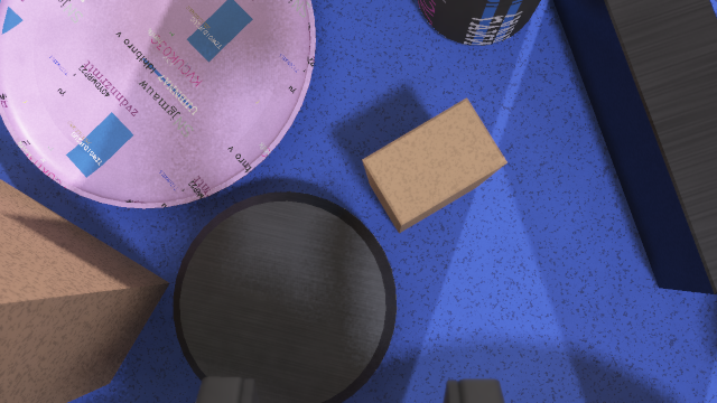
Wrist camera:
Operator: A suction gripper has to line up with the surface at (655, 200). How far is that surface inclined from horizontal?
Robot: 90 deg
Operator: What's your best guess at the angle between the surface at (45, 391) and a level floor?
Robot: 90 deg
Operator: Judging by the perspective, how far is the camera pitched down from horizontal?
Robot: 84 deg
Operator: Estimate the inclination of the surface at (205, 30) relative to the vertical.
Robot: 90 deg
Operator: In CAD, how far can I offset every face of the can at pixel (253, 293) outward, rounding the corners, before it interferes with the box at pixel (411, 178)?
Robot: 0.9 cm
